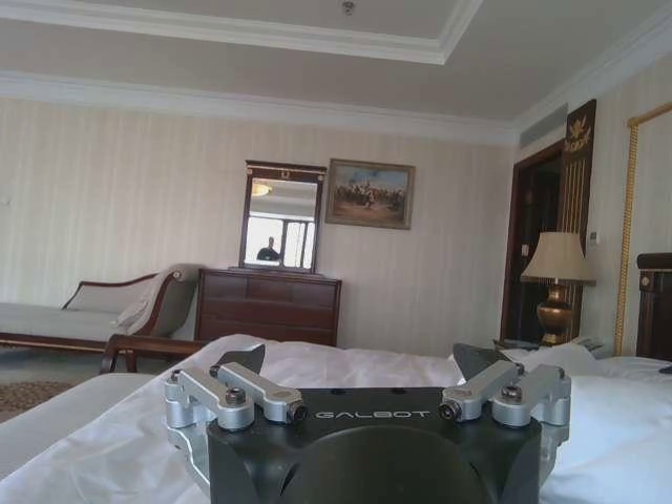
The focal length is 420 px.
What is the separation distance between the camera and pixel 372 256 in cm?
377.9

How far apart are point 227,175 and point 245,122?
0.516 metres

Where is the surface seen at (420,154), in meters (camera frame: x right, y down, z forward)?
(0.766, -0.949, 3.825)

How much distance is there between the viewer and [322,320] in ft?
10.788

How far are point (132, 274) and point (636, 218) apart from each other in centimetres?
375.8

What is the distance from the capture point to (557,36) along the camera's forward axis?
2.466 meters

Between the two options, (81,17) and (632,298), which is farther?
(81,17)

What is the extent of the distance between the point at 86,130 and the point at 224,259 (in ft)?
5.559

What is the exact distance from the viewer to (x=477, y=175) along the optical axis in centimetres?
384.6

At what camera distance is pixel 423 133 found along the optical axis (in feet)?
12.570

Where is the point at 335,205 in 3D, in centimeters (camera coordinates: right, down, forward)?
(-1.9, -47.5, 376.8)

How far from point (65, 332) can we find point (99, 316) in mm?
339

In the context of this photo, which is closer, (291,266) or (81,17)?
(81,17)

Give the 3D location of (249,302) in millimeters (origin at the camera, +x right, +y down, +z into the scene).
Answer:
(-693, 357, 3263)

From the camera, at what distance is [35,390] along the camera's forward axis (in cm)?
257.6

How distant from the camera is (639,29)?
2.303 m

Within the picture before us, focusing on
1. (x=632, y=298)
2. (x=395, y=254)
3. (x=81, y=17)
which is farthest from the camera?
(x=395, y=254)

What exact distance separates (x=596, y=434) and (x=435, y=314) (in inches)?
130.25

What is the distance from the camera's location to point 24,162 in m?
3.650

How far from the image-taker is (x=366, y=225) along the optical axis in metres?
3.779

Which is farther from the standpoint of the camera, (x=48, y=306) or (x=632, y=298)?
(x=48, y=306)

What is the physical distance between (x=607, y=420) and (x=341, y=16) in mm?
2747

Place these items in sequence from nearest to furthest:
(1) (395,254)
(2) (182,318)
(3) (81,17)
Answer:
1. (3) (81,17)
2. (2) (182,318)
3. (1) (395,254)
